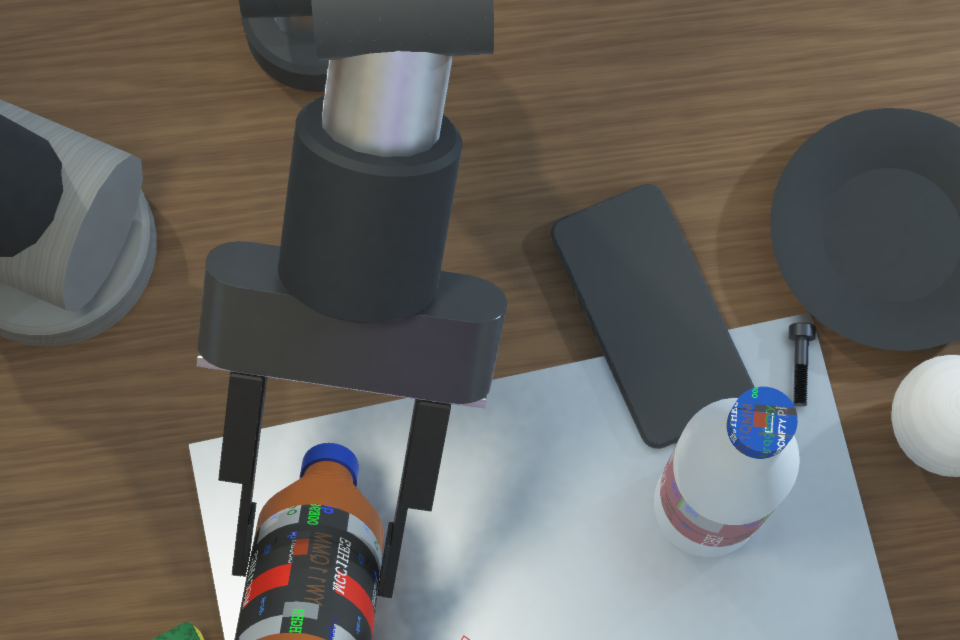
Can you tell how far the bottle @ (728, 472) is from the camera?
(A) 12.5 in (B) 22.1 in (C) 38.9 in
C
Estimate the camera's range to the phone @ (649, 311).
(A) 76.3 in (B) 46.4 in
B
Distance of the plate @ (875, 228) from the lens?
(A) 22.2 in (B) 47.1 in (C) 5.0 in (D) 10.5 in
B
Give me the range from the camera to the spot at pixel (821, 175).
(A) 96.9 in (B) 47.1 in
B
